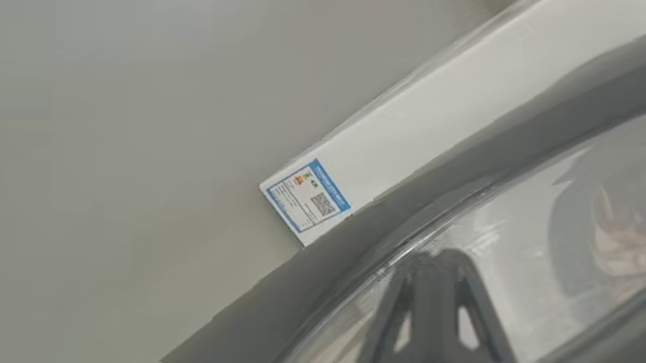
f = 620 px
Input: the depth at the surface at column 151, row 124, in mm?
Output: 786 mm from the camera.
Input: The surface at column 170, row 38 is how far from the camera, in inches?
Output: Maybe 33.7 in.
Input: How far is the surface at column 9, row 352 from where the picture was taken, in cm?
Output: Estimated at 60.6 cm.
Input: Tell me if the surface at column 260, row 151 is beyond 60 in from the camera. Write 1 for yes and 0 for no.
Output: 0
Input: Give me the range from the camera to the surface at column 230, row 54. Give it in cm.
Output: Looks like 90.0 cm.
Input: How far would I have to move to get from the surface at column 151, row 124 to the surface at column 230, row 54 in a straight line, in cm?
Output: roughly 17.5 cm
